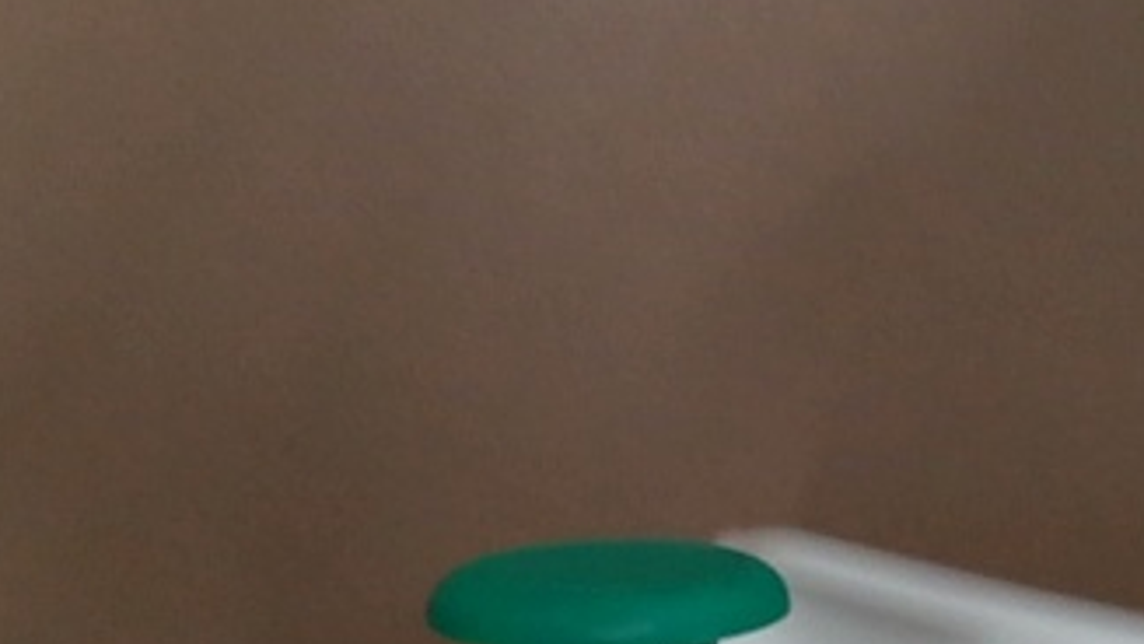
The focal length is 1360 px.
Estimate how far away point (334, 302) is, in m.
0.299
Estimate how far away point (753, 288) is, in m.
0.308
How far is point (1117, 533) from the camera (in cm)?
32.2
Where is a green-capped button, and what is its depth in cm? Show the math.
Pixel: (599, 624)
Opposite edges: (432, 624), (767, 624)
Size in pixels = 767 - 432 = 335 px
Physical size ≈ 3.6 cm
Distance = focal length × physical size / size in pixels = 1360 × 3.6 / 335 = 14.6 cm
